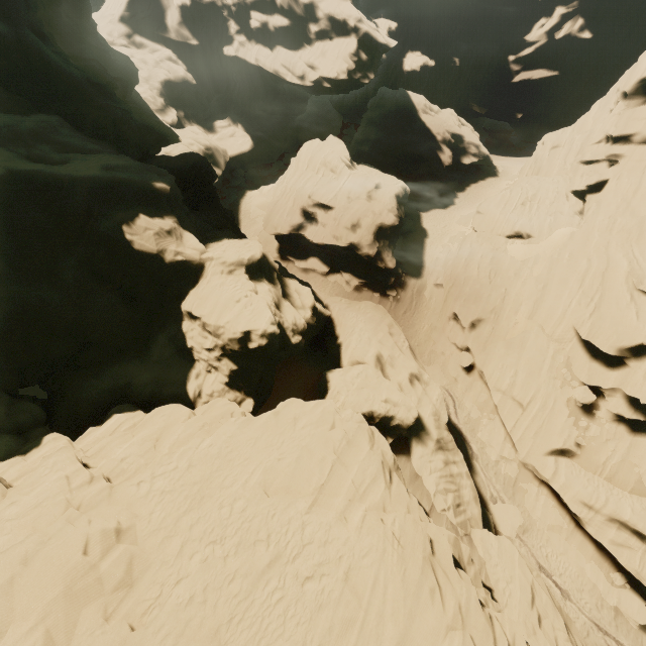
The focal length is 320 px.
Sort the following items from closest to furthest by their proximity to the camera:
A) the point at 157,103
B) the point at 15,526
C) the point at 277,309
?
1. the point at 15,526
2. the point at 277,309
3. the point at 157,103

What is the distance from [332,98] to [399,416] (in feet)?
220

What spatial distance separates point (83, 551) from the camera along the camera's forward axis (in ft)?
35.2

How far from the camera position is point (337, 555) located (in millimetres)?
12031

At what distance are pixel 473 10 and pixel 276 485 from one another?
9096 centimetres

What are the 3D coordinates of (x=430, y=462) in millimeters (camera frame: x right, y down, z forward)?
(7041, 9157, 21156)

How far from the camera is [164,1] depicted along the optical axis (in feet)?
147

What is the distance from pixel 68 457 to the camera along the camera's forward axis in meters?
12.5

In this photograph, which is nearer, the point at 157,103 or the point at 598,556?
the point at 598,556

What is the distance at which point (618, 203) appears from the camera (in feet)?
102

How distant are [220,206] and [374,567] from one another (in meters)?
29.9

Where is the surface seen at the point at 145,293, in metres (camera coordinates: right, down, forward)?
(-11.23, -1.89, 20.47)

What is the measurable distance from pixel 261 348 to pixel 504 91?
256 ft

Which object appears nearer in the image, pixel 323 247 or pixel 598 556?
pixel 598 556

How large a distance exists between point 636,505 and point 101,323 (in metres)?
35.6

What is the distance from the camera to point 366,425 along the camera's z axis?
1803cm

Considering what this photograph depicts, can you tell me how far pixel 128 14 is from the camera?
43719mm

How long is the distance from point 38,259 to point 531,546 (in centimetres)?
3715

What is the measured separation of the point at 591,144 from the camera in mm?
38062

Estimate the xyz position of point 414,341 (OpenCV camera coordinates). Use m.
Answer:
(9.28, 1.90, 32.81)

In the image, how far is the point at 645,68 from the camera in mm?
29938

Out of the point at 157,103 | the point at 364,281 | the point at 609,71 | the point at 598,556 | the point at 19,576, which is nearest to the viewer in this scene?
the point at 19,576

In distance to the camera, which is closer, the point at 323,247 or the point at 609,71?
the point at 323,247
